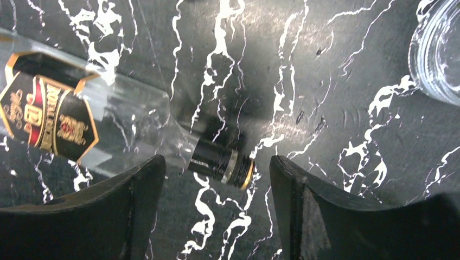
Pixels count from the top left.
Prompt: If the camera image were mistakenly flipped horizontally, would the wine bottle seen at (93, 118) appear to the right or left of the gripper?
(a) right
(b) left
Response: a

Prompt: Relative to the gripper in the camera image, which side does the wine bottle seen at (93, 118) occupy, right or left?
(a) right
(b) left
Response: b

